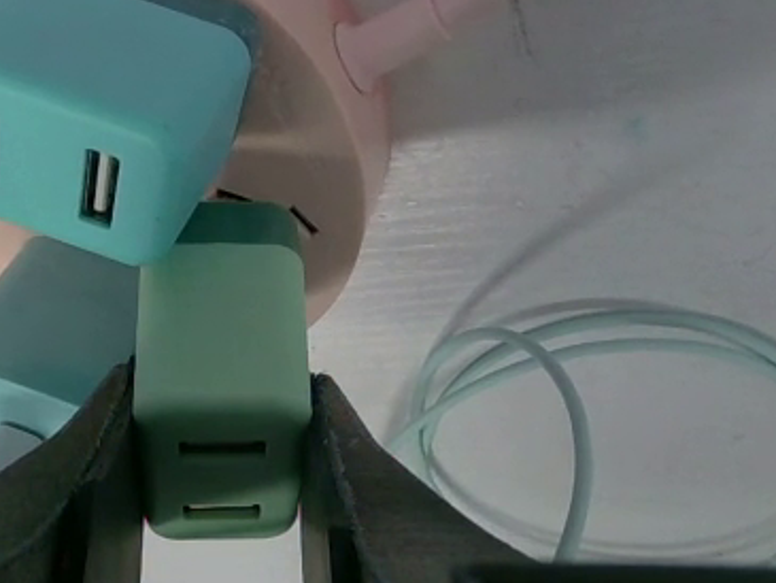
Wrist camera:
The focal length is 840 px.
Operator: Reading across the image the way English is read, which one comes earlier, the light green plug or the teal plug block seen at (81, 98)?
Robot: the teal plug block
Operator: If the image were mistakenly rotated 180 degrees, which side of centre would the light green plug land on, right or left?
Robot: right
Operator: In a frame centered on the round pink socket hub with image x pointing right, is the x coordinate of the teal plug block seen at (81, 98) negative or positive?
Robot: negative
